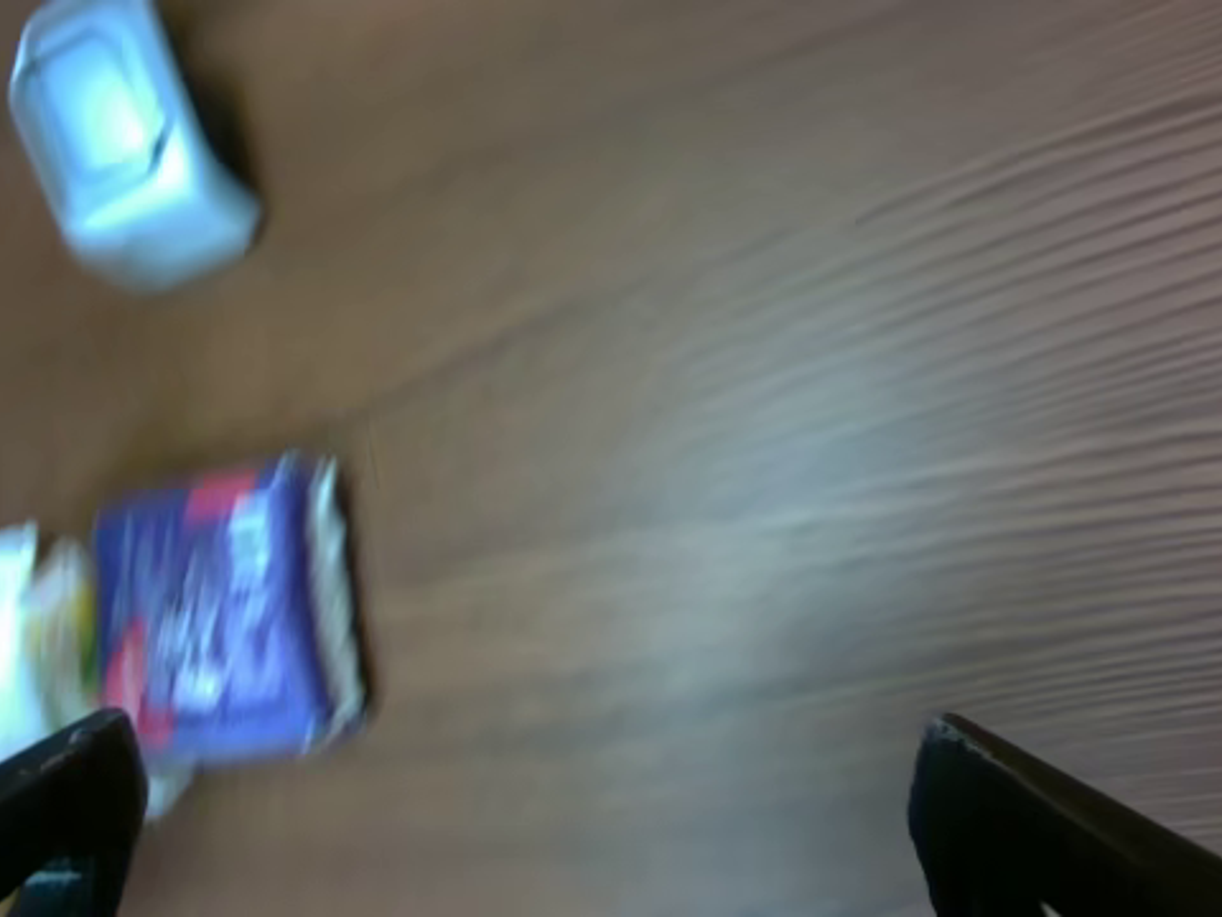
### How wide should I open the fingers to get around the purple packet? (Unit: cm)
12.5

